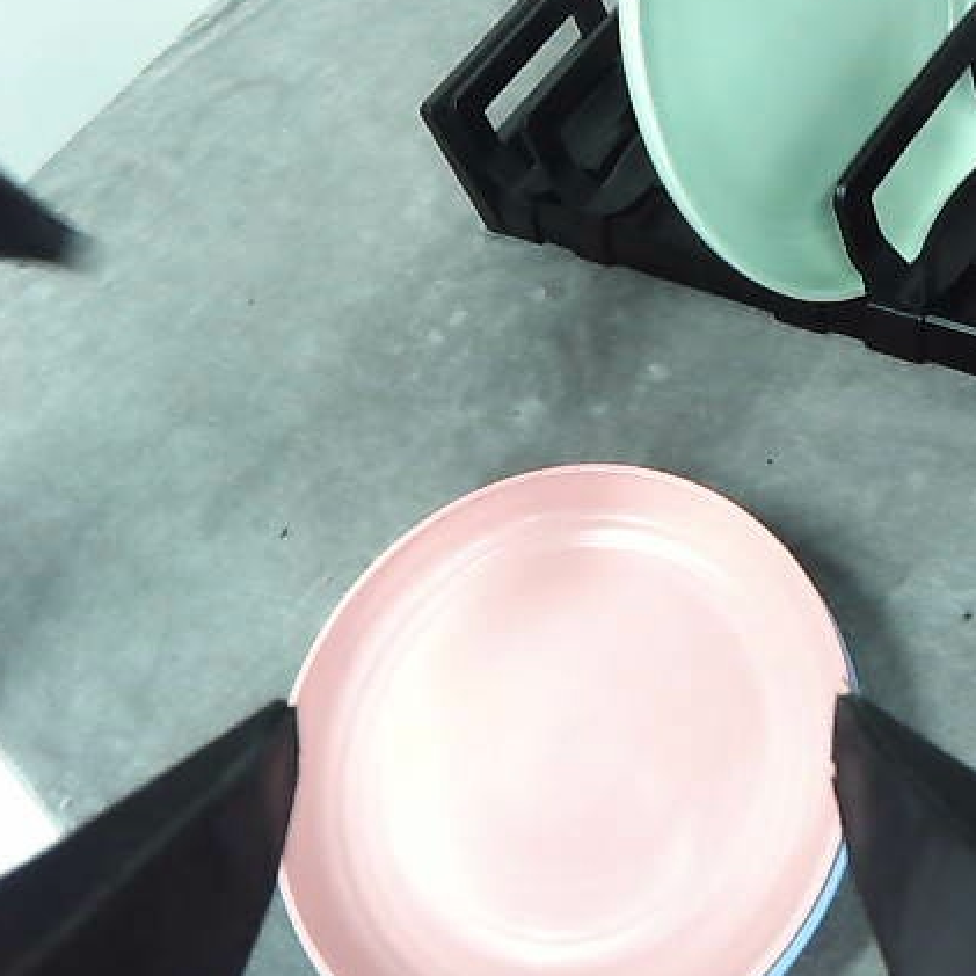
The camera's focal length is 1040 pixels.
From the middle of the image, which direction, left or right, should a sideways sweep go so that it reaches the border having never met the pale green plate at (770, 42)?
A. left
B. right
A.
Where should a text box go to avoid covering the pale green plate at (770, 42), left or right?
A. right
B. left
B.
